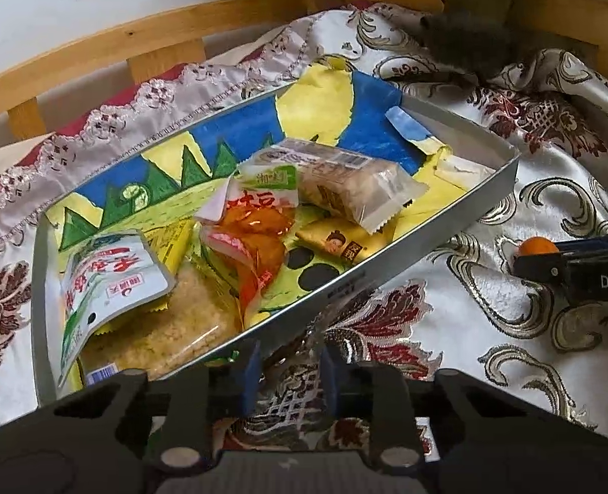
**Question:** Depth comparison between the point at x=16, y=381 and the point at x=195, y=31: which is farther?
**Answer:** The point at x=195, y=31.

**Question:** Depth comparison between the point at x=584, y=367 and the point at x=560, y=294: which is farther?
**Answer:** The point at x=560, y=294.

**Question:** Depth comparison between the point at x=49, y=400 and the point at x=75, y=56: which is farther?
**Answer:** The point at x=75, y=56.

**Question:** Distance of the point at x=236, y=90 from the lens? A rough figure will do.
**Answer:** 426 millimetres.

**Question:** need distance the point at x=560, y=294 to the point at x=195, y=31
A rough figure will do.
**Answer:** 550 millimetres.

